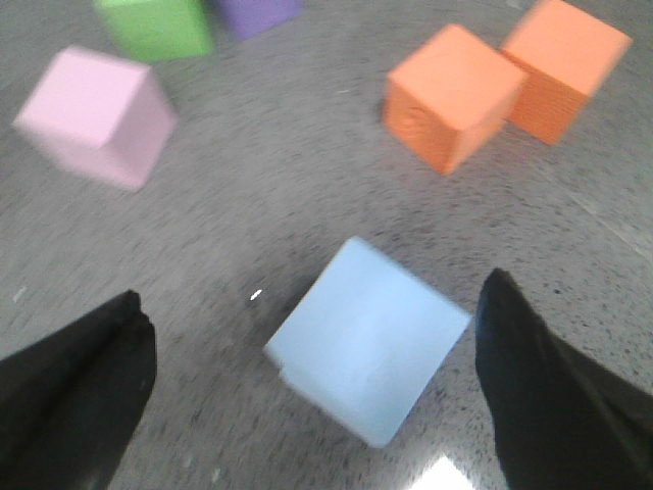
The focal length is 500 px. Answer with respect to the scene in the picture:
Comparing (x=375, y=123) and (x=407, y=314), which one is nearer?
(x=407, y=314)

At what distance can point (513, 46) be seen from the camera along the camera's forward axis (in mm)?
328

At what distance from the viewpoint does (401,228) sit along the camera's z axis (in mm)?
342

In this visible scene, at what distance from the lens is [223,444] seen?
288 millimetres

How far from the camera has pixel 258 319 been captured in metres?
0.317

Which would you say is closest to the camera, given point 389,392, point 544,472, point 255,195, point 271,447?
point 544,472

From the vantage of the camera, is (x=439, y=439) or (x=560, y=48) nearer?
(x=439, y=439)

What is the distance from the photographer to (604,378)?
7.6cm

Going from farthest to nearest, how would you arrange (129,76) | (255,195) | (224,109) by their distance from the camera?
(224,109), (255,195), (129,76)

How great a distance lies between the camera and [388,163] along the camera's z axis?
361 mm

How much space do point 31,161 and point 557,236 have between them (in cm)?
37.4

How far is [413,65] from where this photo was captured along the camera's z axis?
32.0cm

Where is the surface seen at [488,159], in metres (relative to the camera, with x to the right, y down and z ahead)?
(0.116, -0.045, 0.362)

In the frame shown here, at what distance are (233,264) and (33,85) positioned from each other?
22.2 centimetres

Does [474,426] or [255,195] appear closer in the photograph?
[474,426]

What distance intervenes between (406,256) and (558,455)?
10.17 inches

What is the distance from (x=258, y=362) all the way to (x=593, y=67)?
0.280m

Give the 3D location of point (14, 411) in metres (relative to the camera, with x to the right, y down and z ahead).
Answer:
(-0.040, 0.024, 0.065)

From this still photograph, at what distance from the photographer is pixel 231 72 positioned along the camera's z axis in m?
0.396

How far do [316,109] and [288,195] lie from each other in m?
0.075

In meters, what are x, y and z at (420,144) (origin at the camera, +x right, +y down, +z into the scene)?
(0.065, -0.054, 0.350)

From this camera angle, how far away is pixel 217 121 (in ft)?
1.240

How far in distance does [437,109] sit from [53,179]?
0.887 feet
